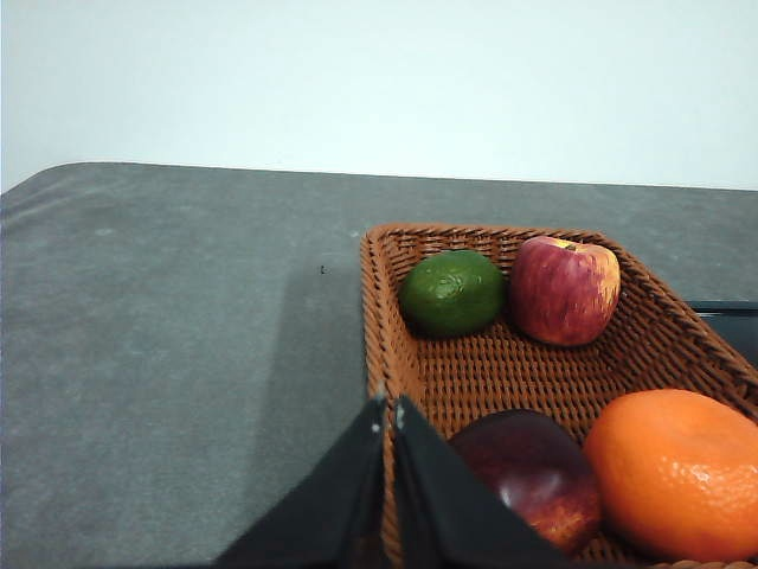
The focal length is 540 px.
1. Would the NumPy slice img[:, :img.shape[1] // 2] include the orange fruit near (672, 453)?
No.
2. Would turning the camera left reduce the error in centring the basket near (656, 344)?
No.
3. If depth is the z coordinate along the optical axis, pointing away from the lens, is the depth of the red-yellow apple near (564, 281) higher than that of the orange fruit near (672, 453)?
Yes.
4. To line the green fruit near (454, 291) up vertically with the orange fruit near (672, 453) in the picture, must the green fruit near (454, 291) slide to the left?
No.
5. Looking at this photo's reflection in a mirror, which side of the picture is the red-yellow apple on, right or left?
Left.
6. Hooking the red-yellow apple and towing it leftward across the picture would take it which way, toward the centre or away from the centre?
Toward the centre.
